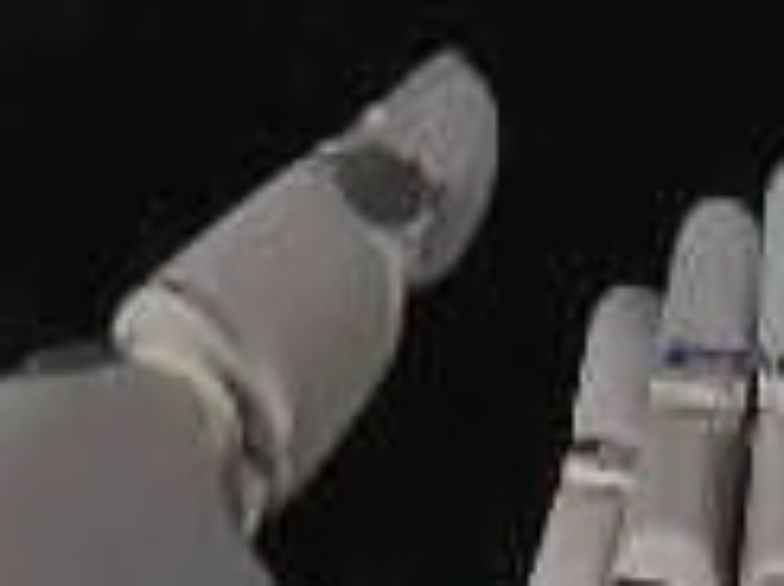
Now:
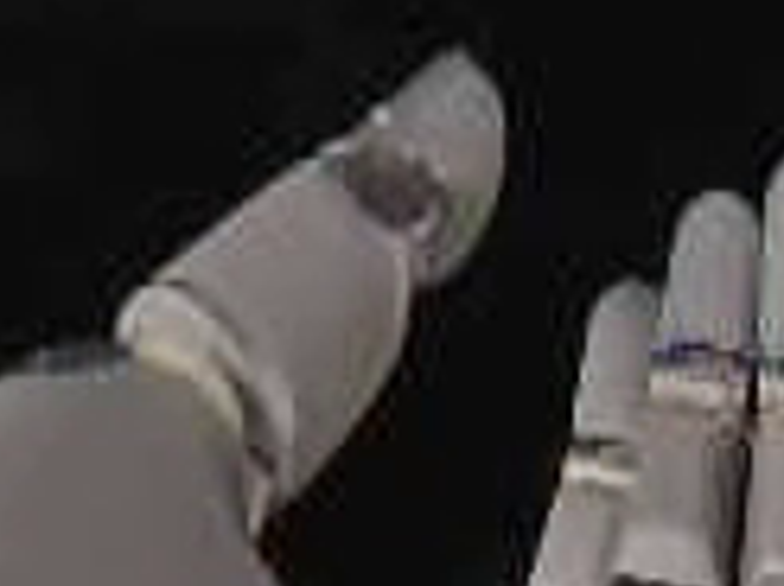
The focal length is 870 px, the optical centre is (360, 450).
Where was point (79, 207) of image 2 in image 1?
[107, 78]
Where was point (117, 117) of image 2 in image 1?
out of view
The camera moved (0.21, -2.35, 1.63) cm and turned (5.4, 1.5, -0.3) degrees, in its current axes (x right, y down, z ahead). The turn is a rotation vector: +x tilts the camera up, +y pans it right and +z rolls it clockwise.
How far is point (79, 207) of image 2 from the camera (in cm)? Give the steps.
Same point in image 1: (107, 78)
Lens distortion: too large to triangulate
Depth by eye ≈ 64.3 cm
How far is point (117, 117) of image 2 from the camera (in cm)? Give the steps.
Same point in image 1: out of view, so can't triangulate
Depth by eye ≈ 66.4 cm
